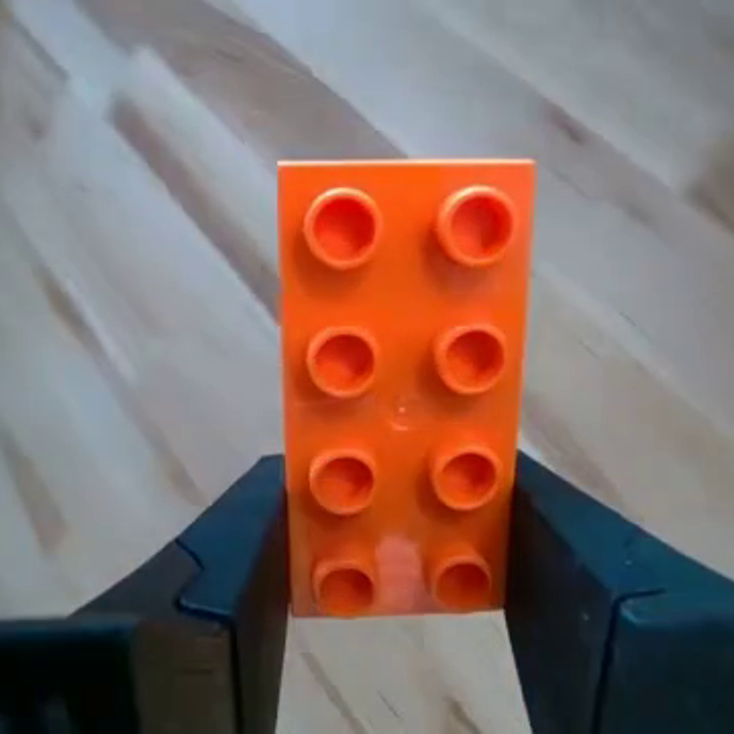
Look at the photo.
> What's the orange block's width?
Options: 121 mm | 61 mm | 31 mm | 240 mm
31 mm
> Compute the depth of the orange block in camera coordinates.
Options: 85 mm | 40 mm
85 mm
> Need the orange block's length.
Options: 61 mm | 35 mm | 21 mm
61 mm
